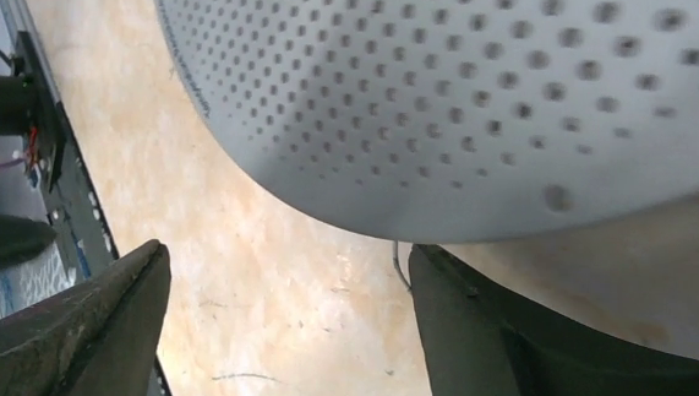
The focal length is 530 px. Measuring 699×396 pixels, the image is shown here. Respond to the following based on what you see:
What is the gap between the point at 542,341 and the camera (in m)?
0.082

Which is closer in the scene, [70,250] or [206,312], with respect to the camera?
[206,312]

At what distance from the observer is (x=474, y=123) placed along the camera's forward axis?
74 millimetres

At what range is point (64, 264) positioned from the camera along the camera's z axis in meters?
0.490

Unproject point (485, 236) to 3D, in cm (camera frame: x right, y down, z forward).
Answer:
(1.9, 0.5, 7.5)

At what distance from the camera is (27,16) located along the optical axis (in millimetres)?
560

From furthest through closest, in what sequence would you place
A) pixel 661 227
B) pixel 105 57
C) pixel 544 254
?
pixel 105 57
pixel 544 254
pixel 661 227

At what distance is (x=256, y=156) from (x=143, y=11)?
255 millimetres

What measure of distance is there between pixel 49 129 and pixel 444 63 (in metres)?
0.510

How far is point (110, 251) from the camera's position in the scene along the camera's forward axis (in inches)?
15.86

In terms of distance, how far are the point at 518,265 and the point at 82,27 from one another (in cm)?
40.7

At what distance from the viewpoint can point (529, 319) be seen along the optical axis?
92 mm

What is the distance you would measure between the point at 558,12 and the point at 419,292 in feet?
0.298

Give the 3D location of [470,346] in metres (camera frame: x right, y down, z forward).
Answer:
(0.023, 0.028, 0.103)

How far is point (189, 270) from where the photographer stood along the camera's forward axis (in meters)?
0.300

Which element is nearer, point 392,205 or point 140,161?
point 392,205

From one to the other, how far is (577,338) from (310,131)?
0.186 ft

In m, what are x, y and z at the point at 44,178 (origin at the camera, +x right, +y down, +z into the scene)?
(-0.305, -0.019, 0.504)

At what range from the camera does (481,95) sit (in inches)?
2.95

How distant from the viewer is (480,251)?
0.156 metres

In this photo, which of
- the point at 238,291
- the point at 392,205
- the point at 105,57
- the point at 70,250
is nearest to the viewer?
the point at 392,205

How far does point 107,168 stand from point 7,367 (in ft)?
1.192

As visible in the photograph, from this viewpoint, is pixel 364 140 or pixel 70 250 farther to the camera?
pixel 70 250
